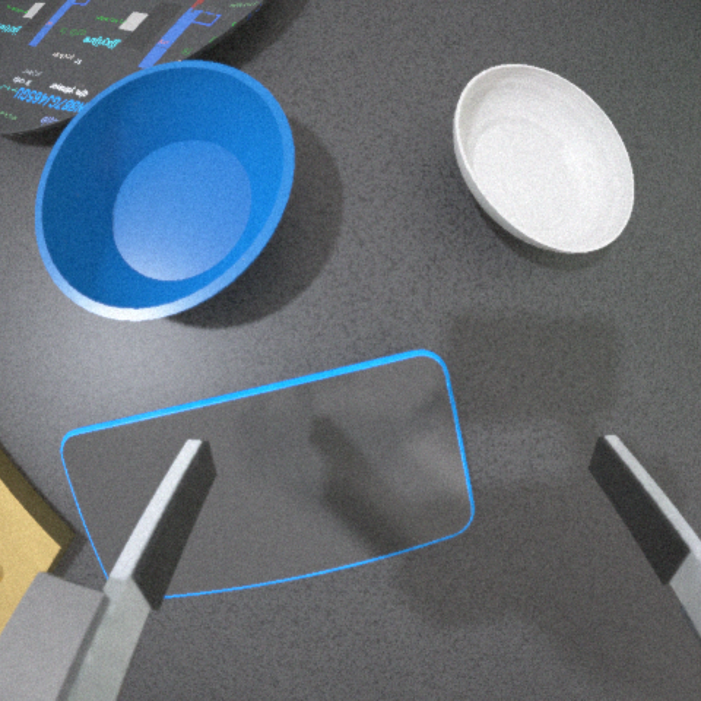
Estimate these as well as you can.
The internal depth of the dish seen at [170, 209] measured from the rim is 1.2 inches.
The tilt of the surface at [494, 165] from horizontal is 0°.
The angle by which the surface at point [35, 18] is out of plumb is 90°.
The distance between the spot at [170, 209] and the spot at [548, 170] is 6.2 inches.
